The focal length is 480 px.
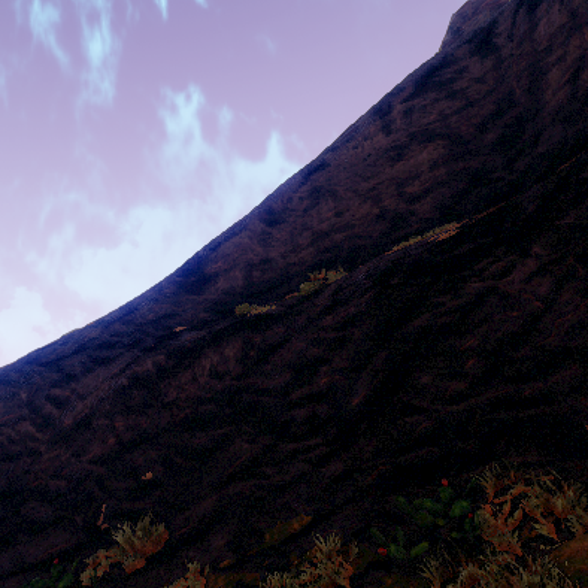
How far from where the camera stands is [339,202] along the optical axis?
13.9m

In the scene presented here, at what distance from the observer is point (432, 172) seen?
1248 cm

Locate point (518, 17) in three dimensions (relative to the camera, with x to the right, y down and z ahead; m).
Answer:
(5.92, -7.42, 12.72)

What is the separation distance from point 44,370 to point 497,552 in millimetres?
11899

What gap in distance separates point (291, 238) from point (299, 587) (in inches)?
410

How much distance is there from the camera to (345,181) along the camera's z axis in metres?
14.2

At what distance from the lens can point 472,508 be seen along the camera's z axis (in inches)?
187

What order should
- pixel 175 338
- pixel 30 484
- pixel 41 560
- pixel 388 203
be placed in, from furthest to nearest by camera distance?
pixel 388 203 → pixel 175 338 → pixel 30 484 → pixel 41 560

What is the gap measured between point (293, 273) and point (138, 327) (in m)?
4.48

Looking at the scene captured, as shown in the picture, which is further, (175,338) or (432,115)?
(432,115)

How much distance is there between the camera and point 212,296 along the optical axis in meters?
13.3

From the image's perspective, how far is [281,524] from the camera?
19.5ft

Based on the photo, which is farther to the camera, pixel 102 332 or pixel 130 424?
pixel 102 332

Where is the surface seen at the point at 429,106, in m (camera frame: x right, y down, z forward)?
(3.81, -5.42, 13.67)

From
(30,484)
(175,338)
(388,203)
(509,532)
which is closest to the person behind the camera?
(509,532)

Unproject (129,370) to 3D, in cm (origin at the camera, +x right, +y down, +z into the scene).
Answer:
(-372, 167, 1060)

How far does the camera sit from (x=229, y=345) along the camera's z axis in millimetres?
10055

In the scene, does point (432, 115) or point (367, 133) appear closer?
point (432, 115)

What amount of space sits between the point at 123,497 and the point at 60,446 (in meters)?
2.71

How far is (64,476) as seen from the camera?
896cm

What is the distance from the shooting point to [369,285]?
898 centimetres

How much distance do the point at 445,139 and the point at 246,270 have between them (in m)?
6.44

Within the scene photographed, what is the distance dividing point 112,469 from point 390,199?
9081mm
